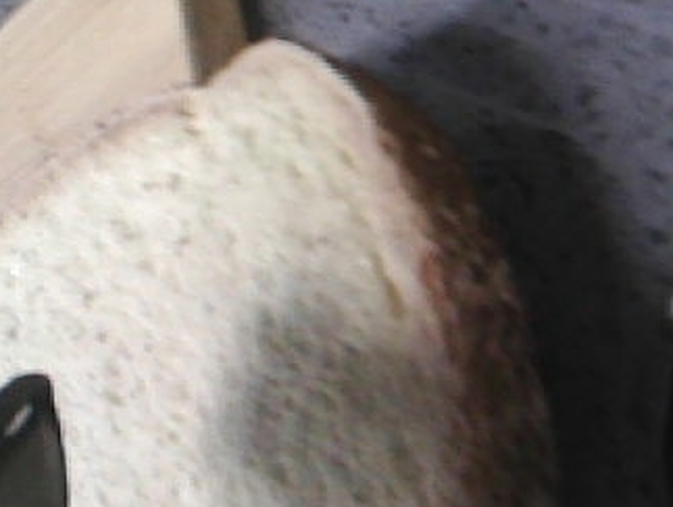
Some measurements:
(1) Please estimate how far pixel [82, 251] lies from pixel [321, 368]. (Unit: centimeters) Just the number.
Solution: 5.8
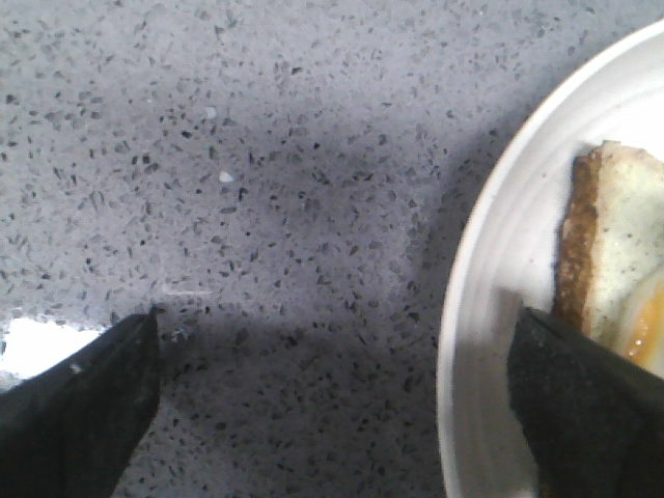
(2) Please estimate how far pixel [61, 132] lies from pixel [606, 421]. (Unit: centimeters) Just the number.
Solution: 13.1
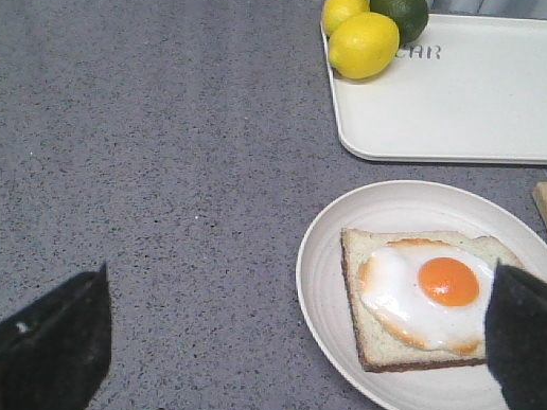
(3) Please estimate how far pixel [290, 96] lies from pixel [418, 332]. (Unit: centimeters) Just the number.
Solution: 28.3
